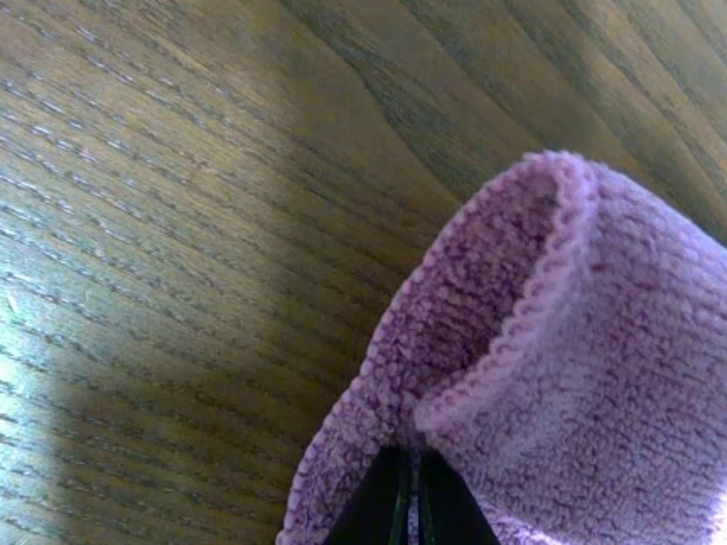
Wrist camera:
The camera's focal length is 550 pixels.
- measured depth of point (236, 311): 9.1 centimetres
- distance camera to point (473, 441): 9.8 centimetres
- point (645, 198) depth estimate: 10.0 centimetres
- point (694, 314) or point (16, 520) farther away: Point (694, 314)
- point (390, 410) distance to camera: 9.3 centimetres
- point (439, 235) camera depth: 9.4 centimetres
